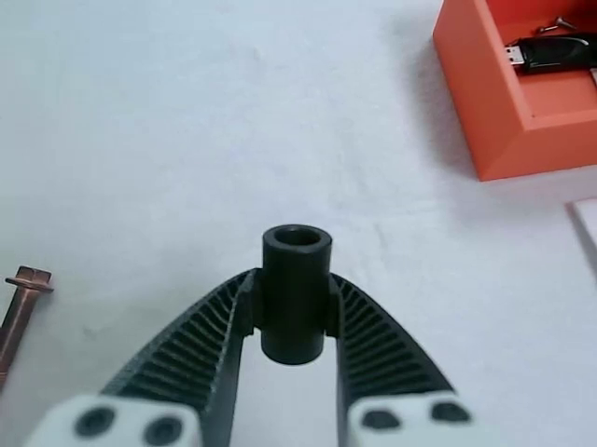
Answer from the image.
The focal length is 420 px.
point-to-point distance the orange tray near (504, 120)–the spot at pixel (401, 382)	15 centimeters.
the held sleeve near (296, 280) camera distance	12 centimeters.
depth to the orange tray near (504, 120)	20 centimeters.
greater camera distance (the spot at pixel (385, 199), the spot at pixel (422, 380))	The spot at pixel (385, 199).
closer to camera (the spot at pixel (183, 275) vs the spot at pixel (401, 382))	The spot at pixel (401, 382).
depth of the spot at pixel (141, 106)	25 centimeters.
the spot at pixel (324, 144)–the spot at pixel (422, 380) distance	17 centimeters.
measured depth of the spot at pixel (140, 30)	27 centimeters.
